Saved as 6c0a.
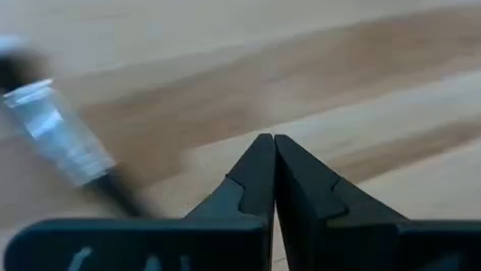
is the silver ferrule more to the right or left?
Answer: Left.
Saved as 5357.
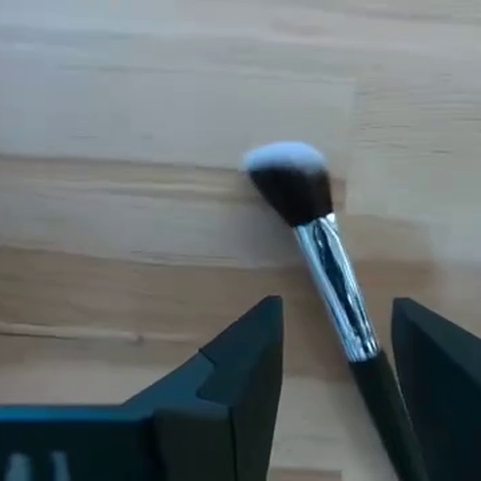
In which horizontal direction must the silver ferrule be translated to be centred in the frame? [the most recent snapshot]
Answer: Left.
